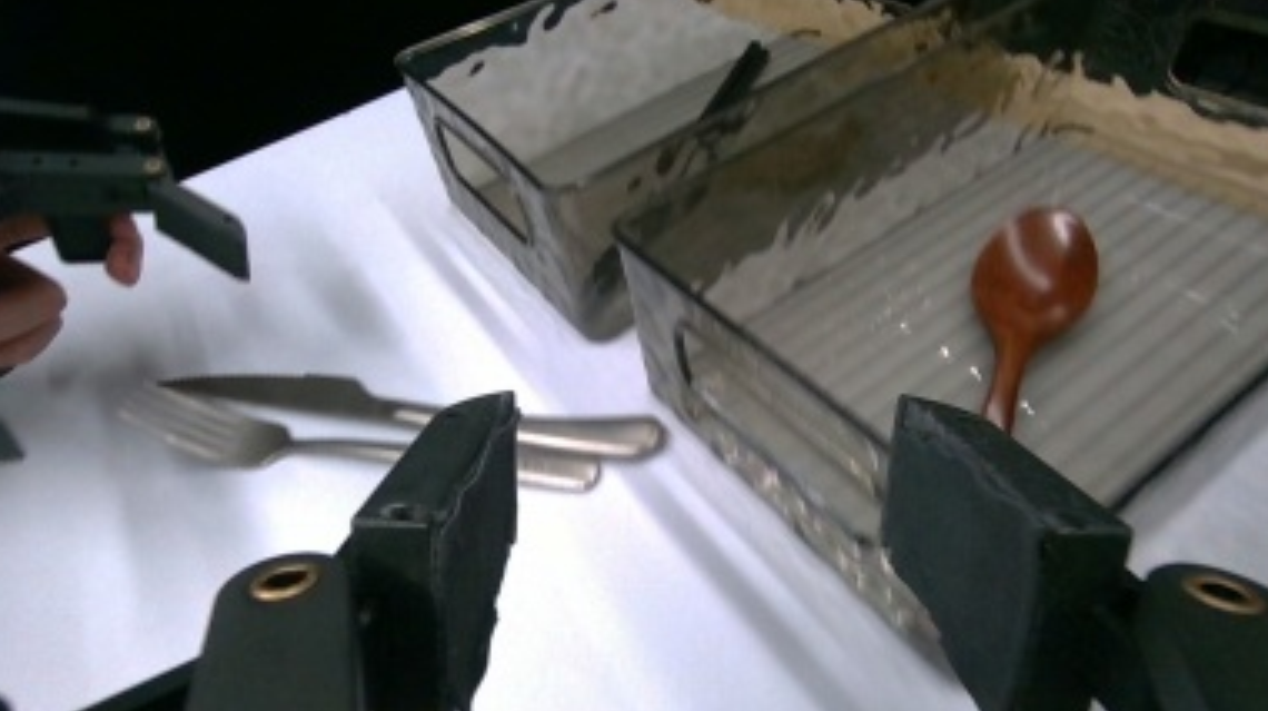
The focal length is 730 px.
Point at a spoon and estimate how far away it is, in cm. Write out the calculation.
Location: (1036, 265)
Endpoints: (971, 279), (1058, 334)
Size in the image = √((1058 - 971)² + (334 - 279)²) = 103 px
True size ≈ 3.6 cm
Distance from the camera = focal length × true size / size in the image = 730 × 3.6 / 103 = 25.5 cm
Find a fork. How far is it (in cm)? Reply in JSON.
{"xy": [211, 432], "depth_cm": 30.4}
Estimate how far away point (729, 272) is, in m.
0.274
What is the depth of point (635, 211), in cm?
23.0
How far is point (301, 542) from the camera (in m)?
0.261
